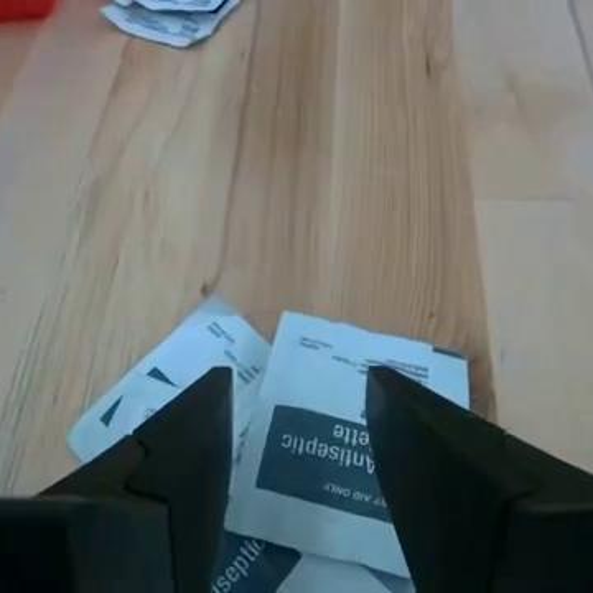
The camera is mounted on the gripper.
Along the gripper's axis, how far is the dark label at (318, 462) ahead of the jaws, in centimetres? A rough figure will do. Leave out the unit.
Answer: 1
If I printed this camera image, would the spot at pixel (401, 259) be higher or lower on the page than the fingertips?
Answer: higher
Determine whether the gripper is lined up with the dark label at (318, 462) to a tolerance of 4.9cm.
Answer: yep
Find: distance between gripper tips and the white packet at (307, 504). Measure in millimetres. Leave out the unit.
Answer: 32
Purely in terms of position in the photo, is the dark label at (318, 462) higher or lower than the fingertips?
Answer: lower
